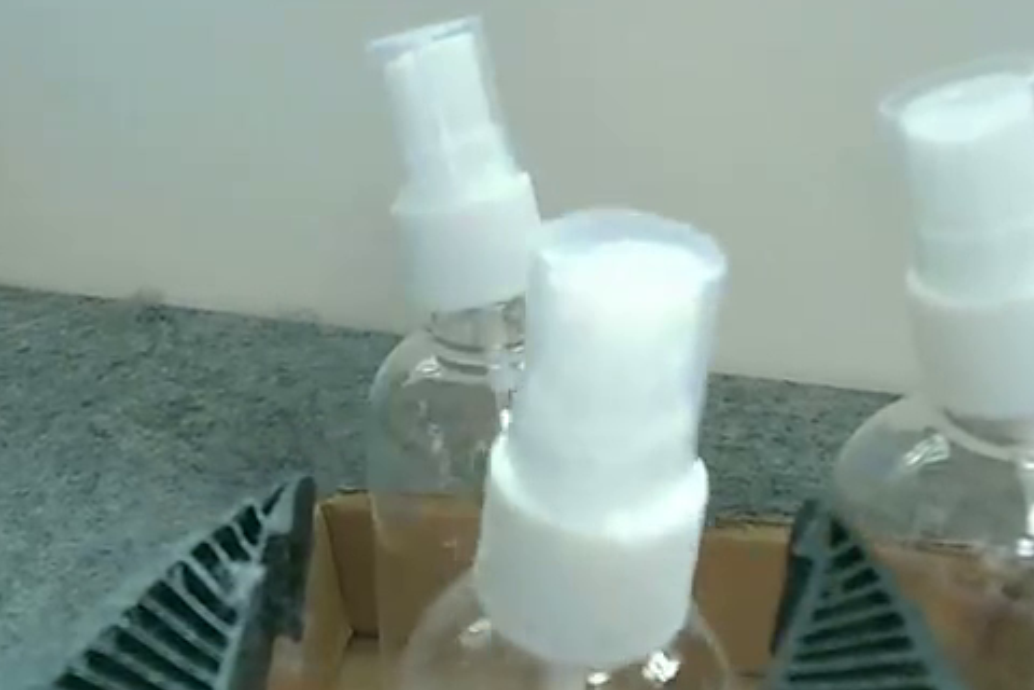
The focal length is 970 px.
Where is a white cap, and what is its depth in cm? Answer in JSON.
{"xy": [595, 501], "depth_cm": 9.1}
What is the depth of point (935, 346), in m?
0.125
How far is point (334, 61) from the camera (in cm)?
31.5
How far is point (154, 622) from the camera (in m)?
0.096
